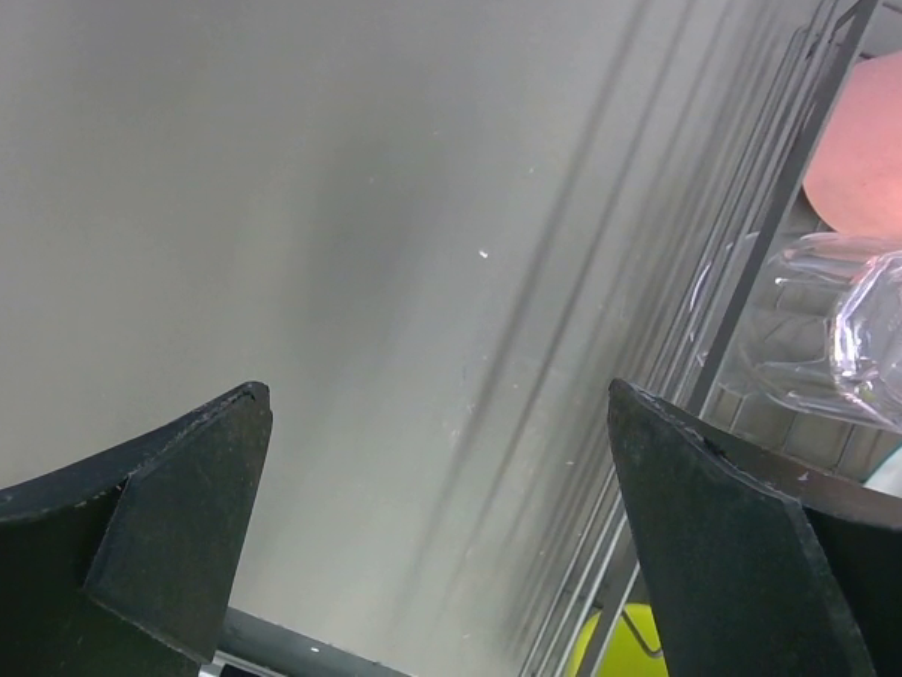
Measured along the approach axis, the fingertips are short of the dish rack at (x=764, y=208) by 6.2 in.
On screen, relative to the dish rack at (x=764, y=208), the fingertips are lower.
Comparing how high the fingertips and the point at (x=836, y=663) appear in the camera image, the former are higher.
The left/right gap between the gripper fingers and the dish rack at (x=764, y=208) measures 6.7 in to the right.
